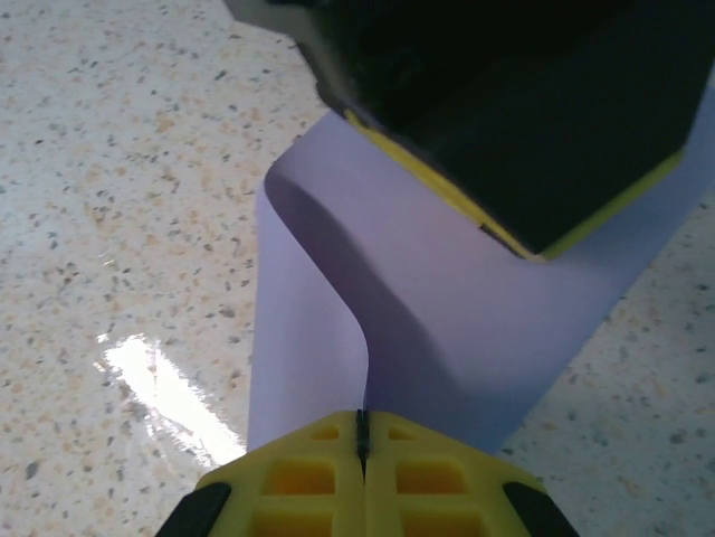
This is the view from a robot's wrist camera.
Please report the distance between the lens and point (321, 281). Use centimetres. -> ~12.4 centimeters
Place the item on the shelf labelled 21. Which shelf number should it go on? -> Shelf 21
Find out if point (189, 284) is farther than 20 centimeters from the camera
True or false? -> false
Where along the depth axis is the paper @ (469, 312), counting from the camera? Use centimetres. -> ~12.0 centimeters
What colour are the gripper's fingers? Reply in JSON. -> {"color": "yellow"}
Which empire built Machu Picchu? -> The Inca Empire built Machu Picchu.
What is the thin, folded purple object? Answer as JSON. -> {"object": "sheet of paper"}
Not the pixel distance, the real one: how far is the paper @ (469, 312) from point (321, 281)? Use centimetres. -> ~4.2 centimeters
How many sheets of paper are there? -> Just one
